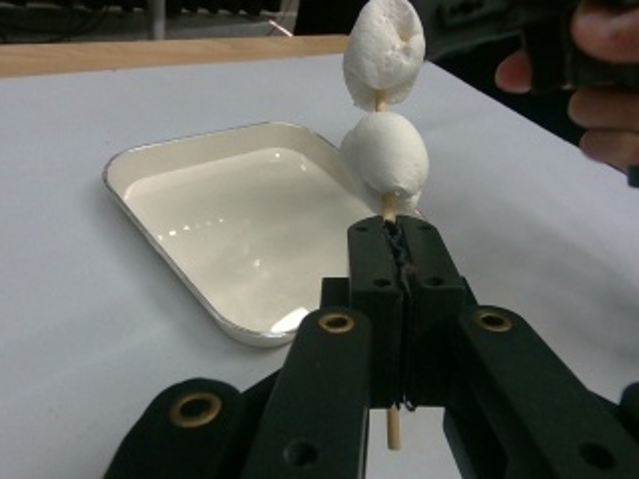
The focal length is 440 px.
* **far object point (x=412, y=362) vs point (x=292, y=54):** point (x=292, y=54)
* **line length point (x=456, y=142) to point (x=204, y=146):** 9.7 inches
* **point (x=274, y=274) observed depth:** 9.1 inches
